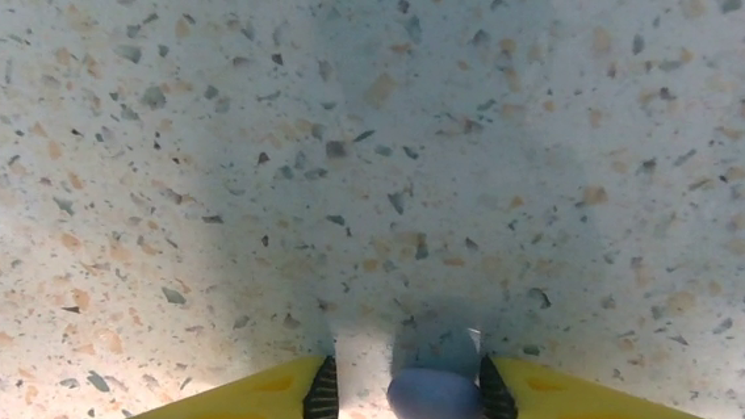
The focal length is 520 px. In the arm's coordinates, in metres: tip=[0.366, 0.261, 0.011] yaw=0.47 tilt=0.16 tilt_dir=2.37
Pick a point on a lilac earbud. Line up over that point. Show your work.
Lilac earbud: pixel (434, 410)
Spot straight below the gripper: (407, 382)
Error right in the image ≈ 0.005 m
Error up in the image ≈ 0.001 m
Image right, in the arm's axes = (cos(yaw), sin(yaw)) = (cos(0.47), sin(0.47)) = (0.892, 0.453)
Image up, in the arm's axes = (-sin(yaw), cos(yaw)) = (-0.453, 0.892)
Move = error right · image right + error up · image up = 0.005 · (0.892, 0.453) + 0.001 · (-0.453, 0.892) = (0.004, 0.003) m
New position = tip + move = (0.366, 0.261) + (0.004, 0.003) = (0.370, 0.264) m
Distance to move = √(0.004² + 0.003²) = 0.005 m
Already lined up (within 0.02 m)? 0.005 < 0.02, so yes
